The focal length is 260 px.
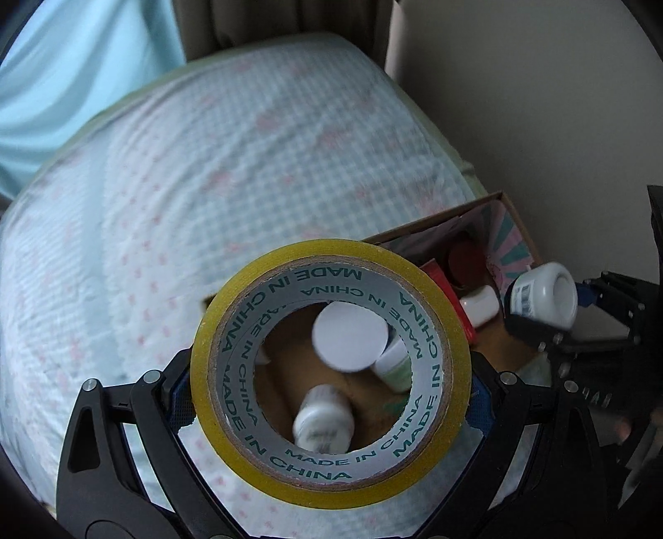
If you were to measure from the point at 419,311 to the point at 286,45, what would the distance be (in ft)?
2.01

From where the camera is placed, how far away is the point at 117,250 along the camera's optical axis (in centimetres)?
28.7

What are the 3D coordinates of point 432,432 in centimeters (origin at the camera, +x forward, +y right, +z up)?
(6.1, 3.2, -5.5)

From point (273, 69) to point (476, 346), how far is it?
1.909 feet

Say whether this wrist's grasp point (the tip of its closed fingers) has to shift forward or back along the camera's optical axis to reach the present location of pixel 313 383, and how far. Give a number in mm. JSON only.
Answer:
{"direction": "forward", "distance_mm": 113}

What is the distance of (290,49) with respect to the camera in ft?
1.36

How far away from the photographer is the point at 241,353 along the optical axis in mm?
83

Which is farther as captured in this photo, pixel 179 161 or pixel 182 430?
pixel 179 161

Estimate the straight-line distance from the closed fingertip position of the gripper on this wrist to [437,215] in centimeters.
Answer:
14.8

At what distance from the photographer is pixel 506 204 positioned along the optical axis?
0.22 m

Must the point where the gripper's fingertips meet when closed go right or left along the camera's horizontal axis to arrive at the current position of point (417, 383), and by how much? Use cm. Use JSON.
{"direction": "right", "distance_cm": 3.2}

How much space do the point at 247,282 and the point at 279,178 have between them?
0.26 metres

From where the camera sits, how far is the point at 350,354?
0.676ft

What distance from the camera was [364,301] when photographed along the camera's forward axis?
0.306 feet

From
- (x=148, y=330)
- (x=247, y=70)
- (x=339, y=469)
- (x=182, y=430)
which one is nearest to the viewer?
(x=339, y=469)

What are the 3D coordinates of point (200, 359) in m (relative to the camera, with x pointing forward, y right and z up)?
(0.072, -0.043, -0.034)

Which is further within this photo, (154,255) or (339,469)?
(154,255)

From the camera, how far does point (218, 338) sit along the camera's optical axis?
2.96 inches

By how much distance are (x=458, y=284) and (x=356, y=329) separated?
5.02 inches

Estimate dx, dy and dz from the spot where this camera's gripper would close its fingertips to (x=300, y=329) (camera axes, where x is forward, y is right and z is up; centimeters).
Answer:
(13.1, -3.2, -4.2)

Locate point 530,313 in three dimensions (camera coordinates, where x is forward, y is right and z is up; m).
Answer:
(0.133, 0.138, -0.039)

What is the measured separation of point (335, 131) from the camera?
13.66 inches

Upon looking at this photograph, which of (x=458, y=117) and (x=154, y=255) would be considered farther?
(x=458, y=117)

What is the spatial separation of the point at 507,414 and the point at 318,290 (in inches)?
3.00

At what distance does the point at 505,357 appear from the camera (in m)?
0.24

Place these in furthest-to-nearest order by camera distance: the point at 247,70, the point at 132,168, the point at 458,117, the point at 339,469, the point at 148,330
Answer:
the point at 458,117, the point at 247,70, the point at 132,168, the point at 148,330, the point at 339,469

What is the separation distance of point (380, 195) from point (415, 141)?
12.1 cm
